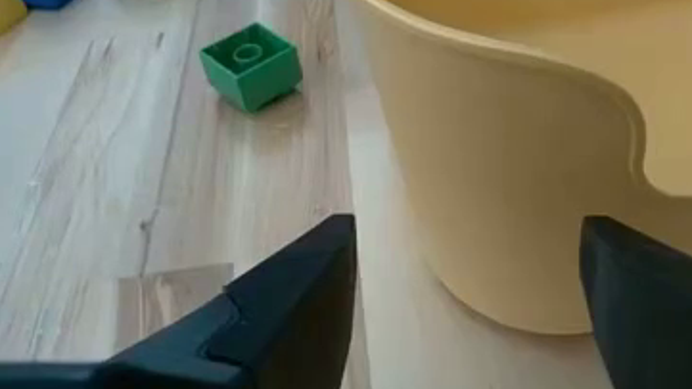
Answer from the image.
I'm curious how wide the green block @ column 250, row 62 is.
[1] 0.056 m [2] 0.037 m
2
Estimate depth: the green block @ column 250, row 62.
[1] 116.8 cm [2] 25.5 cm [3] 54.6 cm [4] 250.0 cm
2
